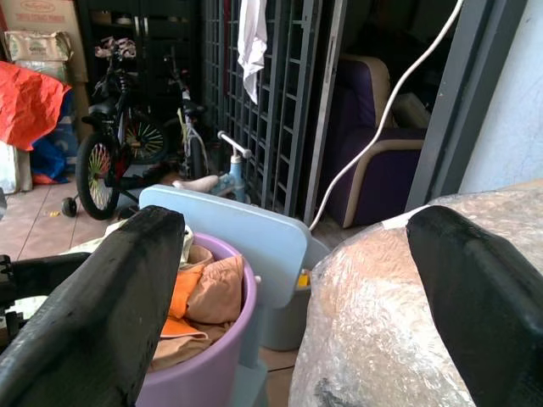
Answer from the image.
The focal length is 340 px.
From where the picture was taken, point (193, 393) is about 0.408 metres away.
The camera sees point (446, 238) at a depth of 0.082 metres.
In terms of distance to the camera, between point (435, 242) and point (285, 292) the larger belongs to point (285, 292).
